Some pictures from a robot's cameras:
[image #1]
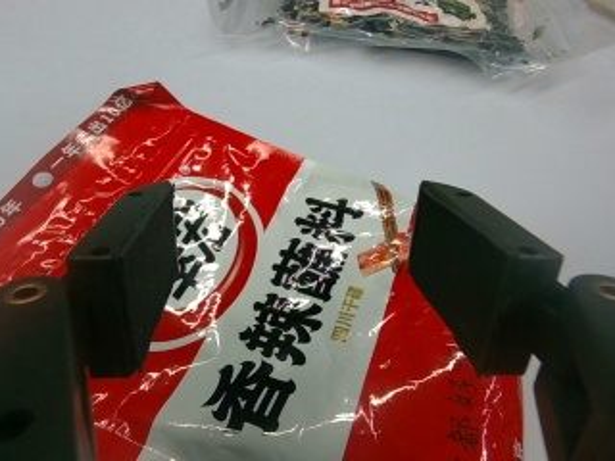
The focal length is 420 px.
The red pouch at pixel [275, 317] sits 155 mm from the camera.
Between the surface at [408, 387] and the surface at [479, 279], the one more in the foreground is the surface at [479, 279].
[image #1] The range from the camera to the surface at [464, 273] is 91 mm.
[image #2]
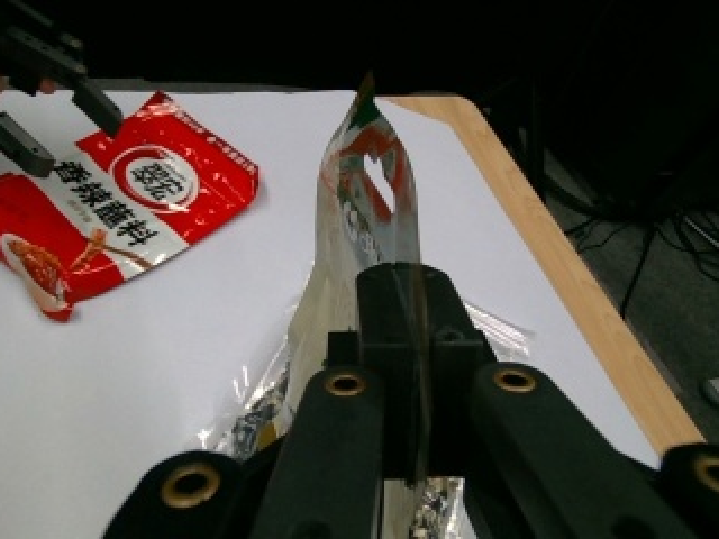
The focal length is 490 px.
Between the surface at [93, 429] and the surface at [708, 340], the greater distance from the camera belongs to the surface at [708, 340].
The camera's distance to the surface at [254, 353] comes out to 363 mm.
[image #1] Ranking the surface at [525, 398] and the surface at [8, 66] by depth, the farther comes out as the surface at [8, 66].
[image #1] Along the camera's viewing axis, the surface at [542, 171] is 242 mm out.
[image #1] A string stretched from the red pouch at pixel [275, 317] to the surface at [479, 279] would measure 86 mm.
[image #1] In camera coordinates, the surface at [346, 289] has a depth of 165 mm.
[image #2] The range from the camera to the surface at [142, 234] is 395 mm.
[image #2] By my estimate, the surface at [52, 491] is 284 mm from the camera.
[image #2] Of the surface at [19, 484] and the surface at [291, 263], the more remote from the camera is the surface at [291, 263].
